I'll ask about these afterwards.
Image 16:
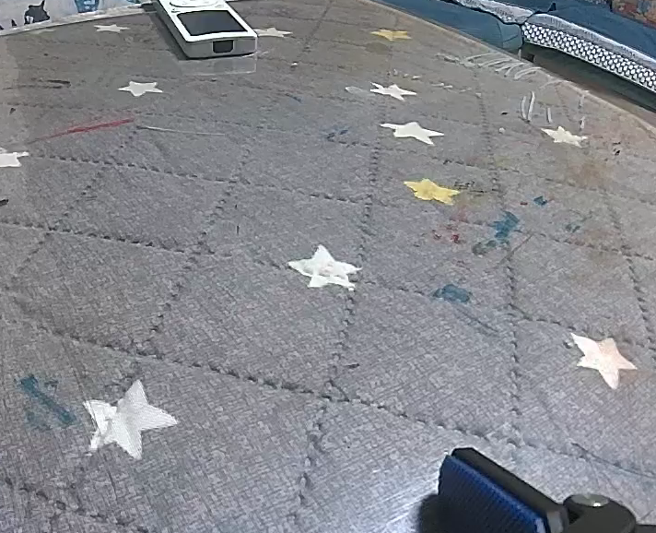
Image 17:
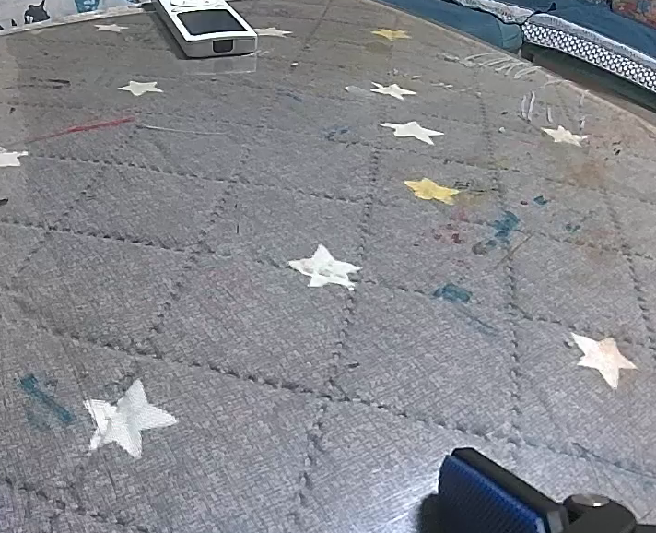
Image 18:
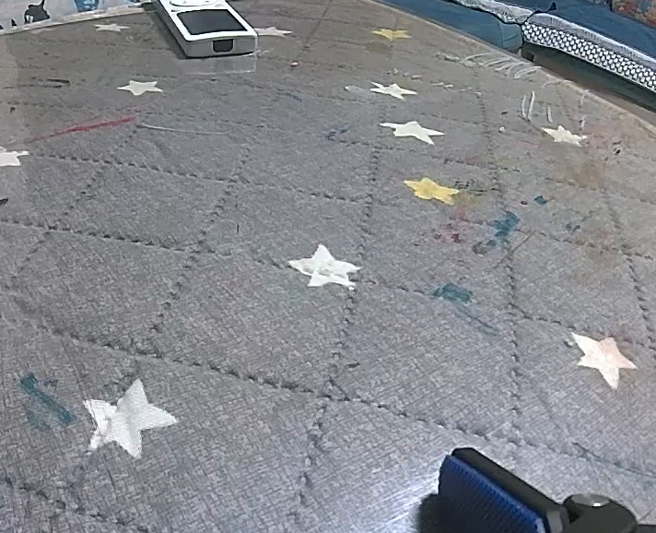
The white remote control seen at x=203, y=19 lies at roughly 40.5 centimetres from the camera.
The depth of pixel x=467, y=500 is 12.6 centimetres.
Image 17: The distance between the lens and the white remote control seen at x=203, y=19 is 40.6 centimetres.
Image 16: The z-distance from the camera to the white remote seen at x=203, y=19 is 40.6 centimetres.
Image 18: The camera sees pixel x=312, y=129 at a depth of 30.8 centimetres.
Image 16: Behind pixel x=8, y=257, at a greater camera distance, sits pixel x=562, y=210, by 6.1 centimetres.
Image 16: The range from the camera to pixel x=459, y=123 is 33.2 centimetres.
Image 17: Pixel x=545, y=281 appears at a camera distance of 22.5 centimetres.
